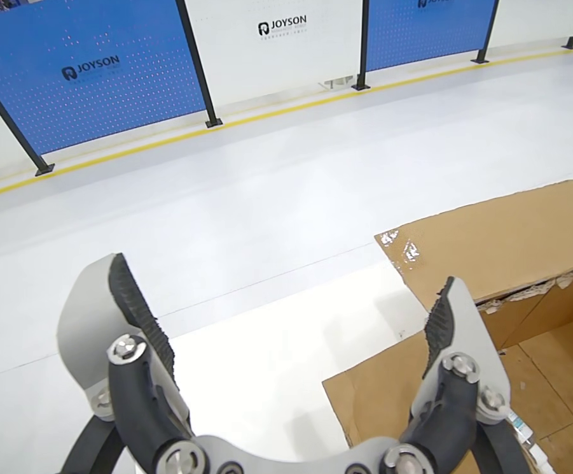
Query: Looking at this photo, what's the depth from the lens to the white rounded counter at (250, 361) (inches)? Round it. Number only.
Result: 17
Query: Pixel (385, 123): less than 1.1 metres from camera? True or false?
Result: false
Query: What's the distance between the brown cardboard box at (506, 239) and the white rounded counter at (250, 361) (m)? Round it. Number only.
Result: 0.35
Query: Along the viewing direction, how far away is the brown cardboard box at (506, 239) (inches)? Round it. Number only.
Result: 13
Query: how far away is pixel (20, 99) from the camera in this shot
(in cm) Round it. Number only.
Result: 222
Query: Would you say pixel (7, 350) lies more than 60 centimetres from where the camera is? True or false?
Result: true
